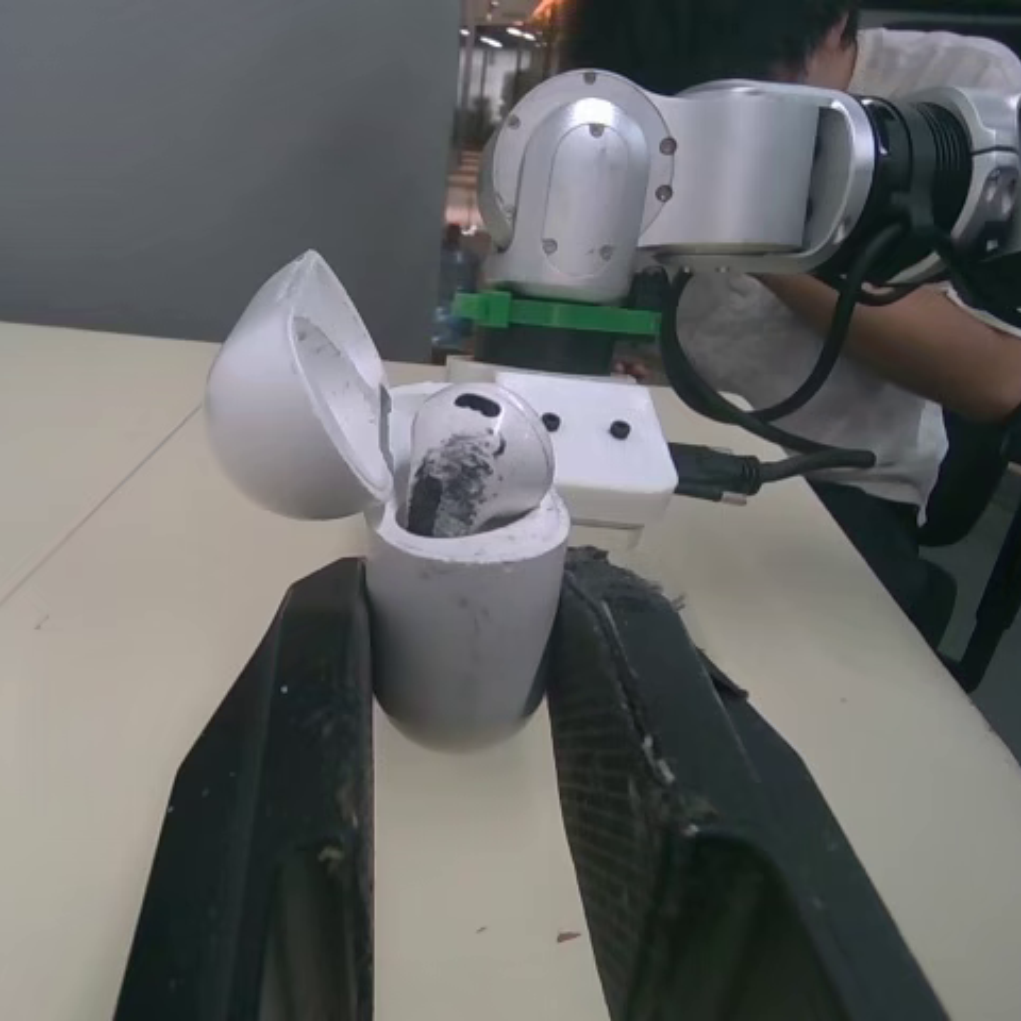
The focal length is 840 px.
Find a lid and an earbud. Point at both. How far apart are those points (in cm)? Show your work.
Lid: at (296, 398), depth ≈ 7.5 cm
Earbud: at (481, 473), depth ≈ 7.9 cm
Difference across the image ≈ 1.8 cm
Depth difference = 7.9 - 7.5 = 0.4 cm
Total distance = √(difference across the image² + depth difference²) = √(1.8² + 0.4²) = 1.8 cm
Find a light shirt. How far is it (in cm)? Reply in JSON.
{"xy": [756, 352], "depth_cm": 87.0}
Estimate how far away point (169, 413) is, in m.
0.536
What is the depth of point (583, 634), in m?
0.076
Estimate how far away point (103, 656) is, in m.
0.315
